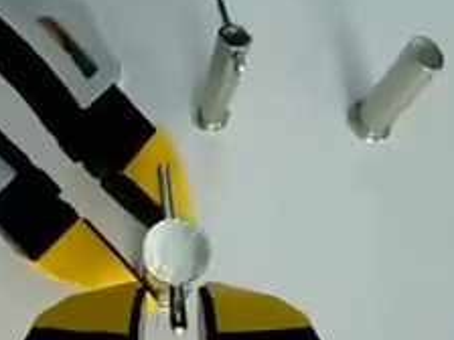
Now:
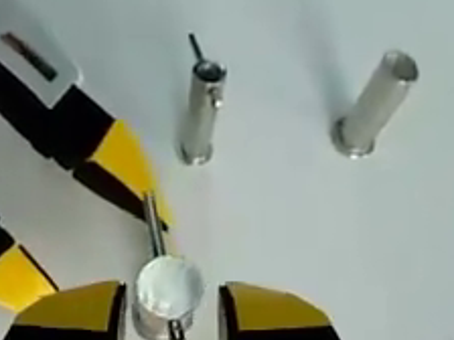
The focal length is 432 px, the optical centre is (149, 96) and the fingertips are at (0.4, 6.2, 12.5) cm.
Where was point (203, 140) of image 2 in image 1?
[221, 106]
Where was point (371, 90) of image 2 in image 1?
[393, 74]
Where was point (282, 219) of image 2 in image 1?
[293, 197]
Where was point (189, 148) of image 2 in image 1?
[206, 114]
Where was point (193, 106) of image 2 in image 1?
[214, 69]
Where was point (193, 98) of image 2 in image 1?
[215, 61]
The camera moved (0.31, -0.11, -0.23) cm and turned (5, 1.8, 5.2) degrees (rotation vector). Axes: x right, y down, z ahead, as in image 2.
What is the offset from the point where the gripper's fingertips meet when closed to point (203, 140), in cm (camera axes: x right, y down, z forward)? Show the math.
In image 1: (221, 106)
Lens distortion: small
With the camera's turn undone = (221, 106) rotated by (-5, -1.8, -5.2) degrees = (210, 138)
Shift in x = 210 - 203 = 7 px, too small to triangulate
Depth by eye: about 19.7 cm
Right of the camera = (x - centre x) * depth / focal length = (203 - 149) * 19.7 / 432 = 2.5 cm
Down from the camera = (y - centre y) * depth / focal length = (140 - 96) * 19.7 / 432 = 2.0 cm
Offset = (right, down, depth) - fingertips = (2.5, 2.0, 19.7) - (0.4, 6.2, 12.5) = (2.1, -4.2, 7.2) cm
If I closed now, would that point be between the fingertips? no
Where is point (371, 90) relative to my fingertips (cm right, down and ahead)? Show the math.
In image 1: (393, 74)
Lens distortion: too large to triangulate
Depth by eye: about 18.4 cm
Right of the camera: about 10.4 cm
Down from the camera: about -0.3 cm
Offset = (right, down, depth) - fingertips = (10.4, -0.3, 18.4) - (0.4, 6.2, 12.5) = (10.0, -6.5, 5.9) cm
If I closed now, would that point be between the fingertips? no
